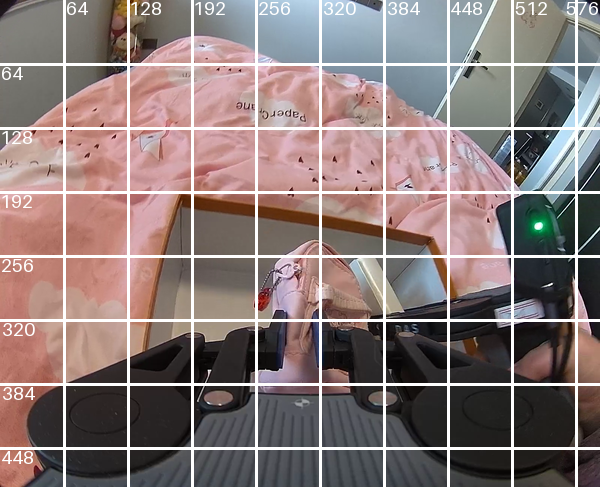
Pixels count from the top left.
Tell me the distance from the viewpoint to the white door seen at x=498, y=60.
137.3 cm.
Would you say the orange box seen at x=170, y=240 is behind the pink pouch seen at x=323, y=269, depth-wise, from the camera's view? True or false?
true
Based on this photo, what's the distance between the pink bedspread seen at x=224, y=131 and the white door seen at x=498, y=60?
approx 226.9 cm
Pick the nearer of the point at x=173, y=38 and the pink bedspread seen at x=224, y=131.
The pink bedspread seen at x=224, y=131, by the look of it.
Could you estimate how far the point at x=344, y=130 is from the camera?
Its depth is about 65.0 cm.
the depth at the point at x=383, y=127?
Somewhere near 81.8 cm.
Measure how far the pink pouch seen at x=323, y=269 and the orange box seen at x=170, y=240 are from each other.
That's roughly 13.0 cm.
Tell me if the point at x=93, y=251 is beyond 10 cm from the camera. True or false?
true
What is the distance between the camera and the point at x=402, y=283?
Roughly 37.7 cm.
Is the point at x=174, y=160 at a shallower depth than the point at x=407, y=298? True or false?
false
